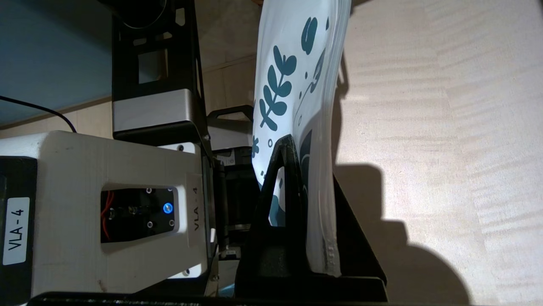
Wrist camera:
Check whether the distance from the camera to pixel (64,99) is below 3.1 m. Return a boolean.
true
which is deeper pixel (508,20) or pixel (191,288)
pixel (191,288)
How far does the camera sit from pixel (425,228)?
0.224 m
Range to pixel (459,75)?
0.232 m
